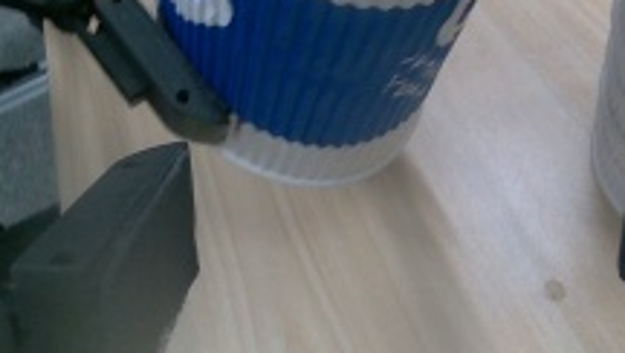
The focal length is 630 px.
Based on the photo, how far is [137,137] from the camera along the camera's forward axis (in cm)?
26.3

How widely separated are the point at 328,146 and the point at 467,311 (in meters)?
0.08

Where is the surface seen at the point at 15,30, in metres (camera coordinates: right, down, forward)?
(-0.696, -0.346, 1.501)

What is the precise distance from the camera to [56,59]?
0.30m

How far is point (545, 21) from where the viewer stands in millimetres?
239

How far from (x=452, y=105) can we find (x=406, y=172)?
0.03 meters

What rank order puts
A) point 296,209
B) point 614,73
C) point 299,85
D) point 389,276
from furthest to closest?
1. point 296,209
2. point 389,276
3. point 614,73
4. point 299,85

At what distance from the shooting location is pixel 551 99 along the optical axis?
0.719 ft

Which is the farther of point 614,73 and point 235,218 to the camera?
point 235,218

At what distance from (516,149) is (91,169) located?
0.17 meters

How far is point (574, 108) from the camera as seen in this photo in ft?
0.70

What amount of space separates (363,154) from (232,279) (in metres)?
0.09

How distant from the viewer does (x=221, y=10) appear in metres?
0.12

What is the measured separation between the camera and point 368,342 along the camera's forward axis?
19.3 centimetres

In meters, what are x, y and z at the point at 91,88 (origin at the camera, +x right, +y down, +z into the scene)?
(-0.099, -0.040, 0.287)

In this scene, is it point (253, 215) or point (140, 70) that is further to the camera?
point (253, 215)

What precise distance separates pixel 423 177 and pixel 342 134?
0.08 m

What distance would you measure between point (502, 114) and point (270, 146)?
0.11m

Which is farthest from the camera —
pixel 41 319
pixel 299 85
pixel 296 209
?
pixel 296 209

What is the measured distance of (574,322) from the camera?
179 millimetres

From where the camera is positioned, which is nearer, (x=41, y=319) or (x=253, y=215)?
(x=41, y=319)

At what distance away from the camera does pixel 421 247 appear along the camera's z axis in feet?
0.67

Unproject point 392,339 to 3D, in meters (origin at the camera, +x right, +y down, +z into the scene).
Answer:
(0.024, 0.049, 0.192)
